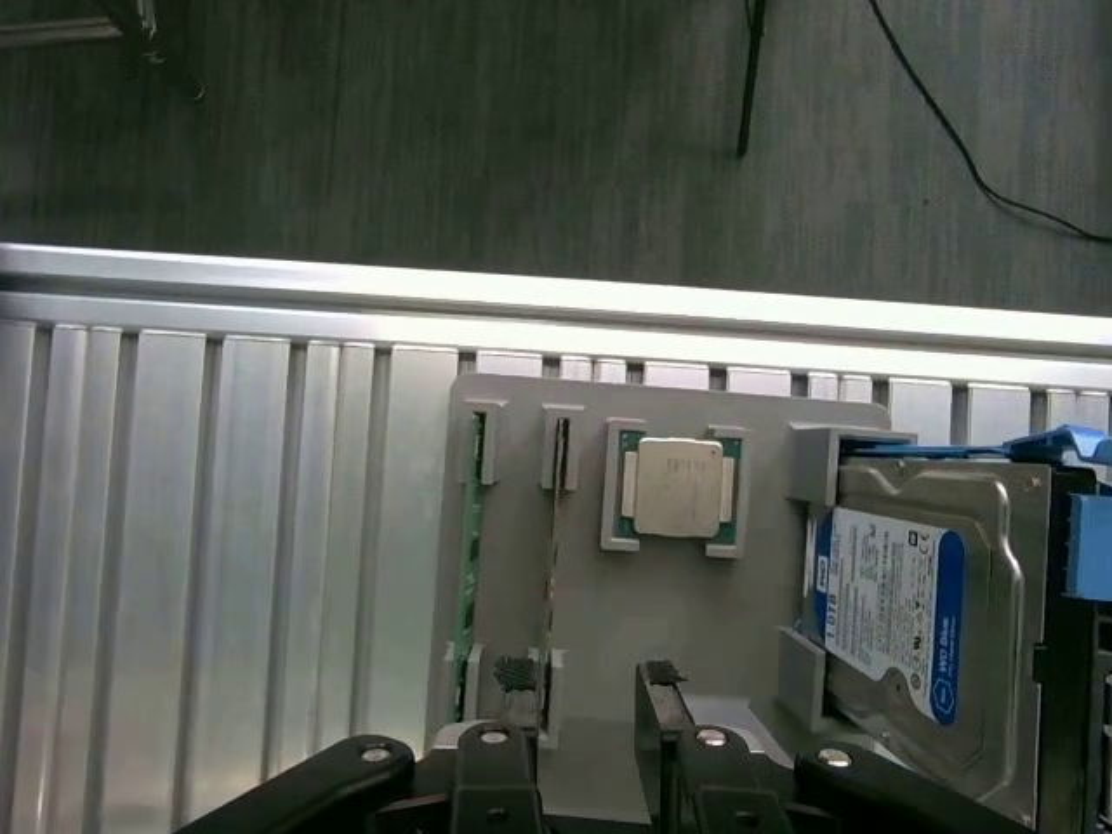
The spot occupied by the blue-white label @ (890, 574) is where the square silver processor chip @ (678, 503) needs to end up; what move in the camera's left/right, up/down and forward/back directions gets it there? Answer: Right by 6.3 centimetres, down by 1.8 centimetres and back by 6.6 centimetres.
Is the square silver processor chip narrow enough for the jaws at an opening of 1.7 centimetres? Answer: No.
